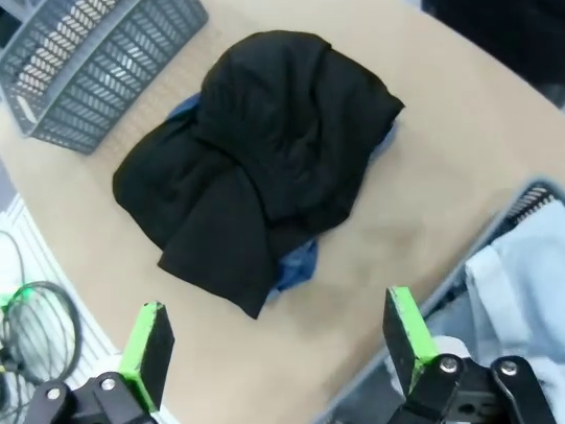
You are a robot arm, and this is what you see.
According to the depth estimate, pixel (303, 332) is 16 in from the camera.
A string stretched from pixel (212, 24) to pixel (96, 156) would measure 10 in.
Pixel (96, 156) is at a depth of 20 in.
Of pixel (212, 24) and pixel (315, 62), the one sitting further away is pixel (212, 24).
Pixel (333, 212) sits 14 in from the camera.
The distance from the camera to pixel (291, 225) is 14 in.
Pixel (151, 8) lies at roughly 16 in from the camera.
